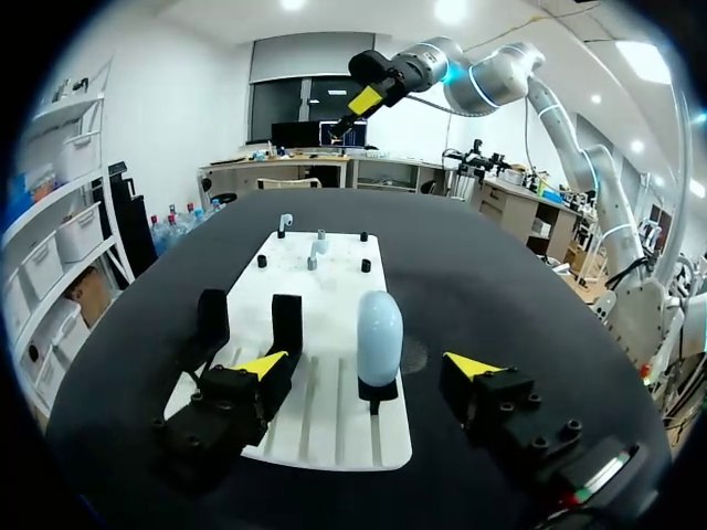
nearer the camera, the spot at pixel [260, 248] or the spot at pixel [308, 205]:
spot at pixel [260, 248]
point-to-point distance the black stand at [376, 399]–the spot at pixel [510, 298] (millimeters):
222
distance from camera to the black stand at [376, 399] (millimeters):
107
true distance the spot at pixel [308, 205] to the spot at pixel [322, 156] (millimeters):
1921
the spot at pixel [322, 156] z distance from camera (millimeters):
2103
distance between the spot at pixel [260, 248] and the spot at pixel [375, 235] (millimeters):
176
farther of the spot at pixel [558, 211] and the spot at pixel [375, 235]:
spot at pixel [558, 211]
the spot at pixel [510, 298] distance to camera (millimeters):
243
